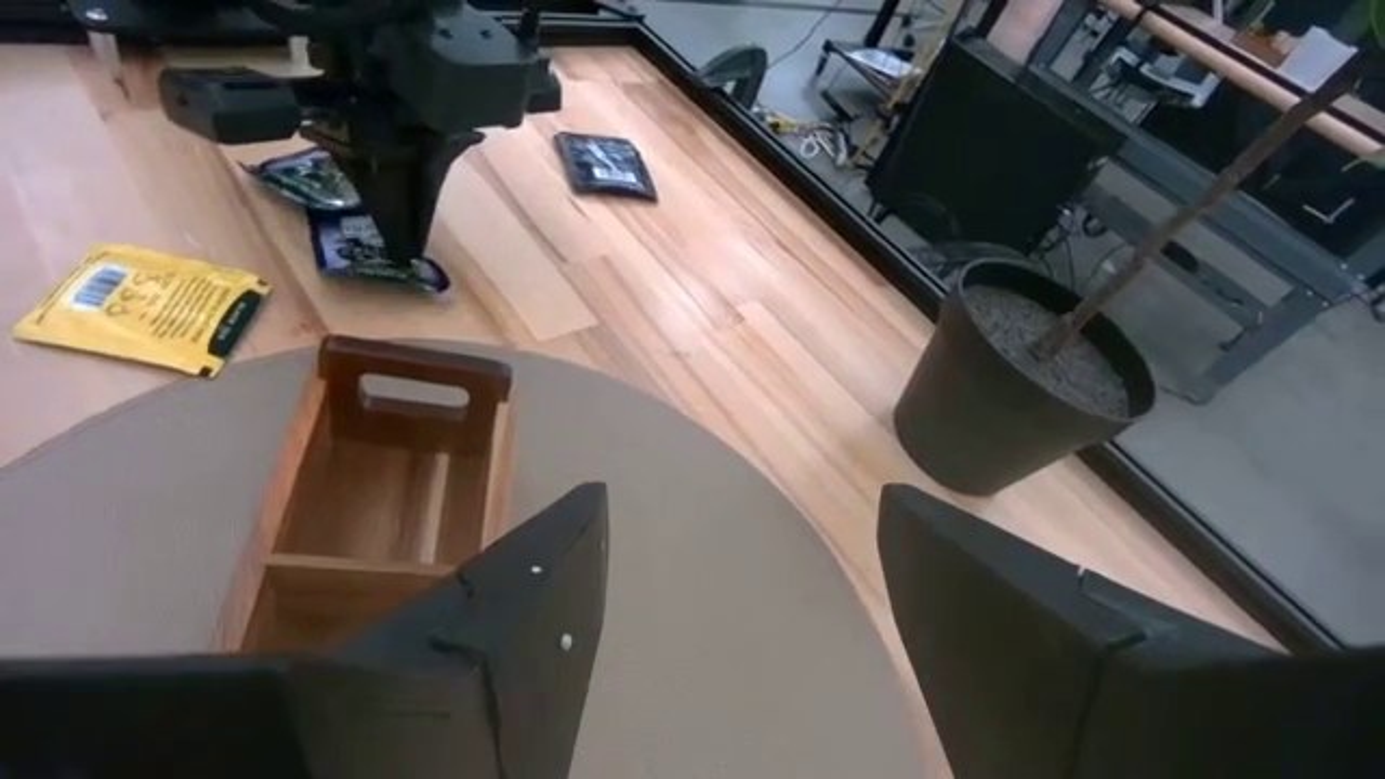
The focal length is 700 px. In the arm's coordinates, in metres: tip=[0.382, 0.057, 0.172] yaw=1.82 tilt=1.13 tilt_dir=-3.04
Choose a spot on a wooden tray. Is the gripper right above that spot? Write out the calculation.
Wooden tray: at (386, 490)
Going straight down, the gripper lands: below the image
Offset right in the image ≈ -0.083 m
Offset up in the image ≈ 0.102 m
Image right, in the arm's axes = (cos(yaw), sin(yaw)) = (cos(1.82), sin(1.82)) = (-0.247, 0.969)
Image up, in the arm's axes = (-sin(yaw), cos(yaw)) = (-0.969, -0.247)
Move = offset right × image right + offset up × image up = -0.083 × (-0.247, 0.969) + 0.102 × (-0.969, -0.247) = (-0.078, -0.106) m
Target = tip + move = (0.382, 0.057) + (-0.078, -0.106) = (0.304, -0.049) m
Distance to move = √((-0.078)² + (-0.106)²) = 0.132 m
Lined up (within 0.02 m)? 0.132 ≥ 0.02, so no
